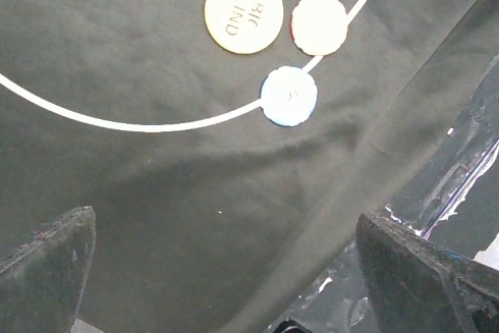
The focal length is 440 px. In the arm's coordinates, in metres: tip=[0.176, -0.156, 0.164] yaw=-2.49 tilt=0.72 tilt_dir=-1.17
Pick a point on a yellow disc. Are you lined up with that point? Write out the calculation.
Yellow disc: at (242, 1)
Going straight down, the gripper lands at: (178, 151)
Offset right in the picture ≈ 0.041 m
Offset up in the picture ≈ 0.095 m
Picture right, in the arm's axes = (cos(yaw), sin(yaw)) = (cos(-2.49), sin(-2.49)) = (-0.795, -0.606)
Picture up, in the arm's axes = (-sin(yaw), cos(yaw)) = (0.606, -0.795)
Move = offset right × picture right + offset up × picture up = 0.041 × (-0.795, -0.606) + 0.095 × (0.606, -0.795) = (0.025, -0.100) m
Target = tip + move = (0.176, -0.156) + (0.025, -0.100) = (0.201, -0.256) m
Distance to move = √(0.025² + (-0.100)²) = 0.103 m
Lined up (within 0.02 m)? 0.103 ≥ 0.02, so no
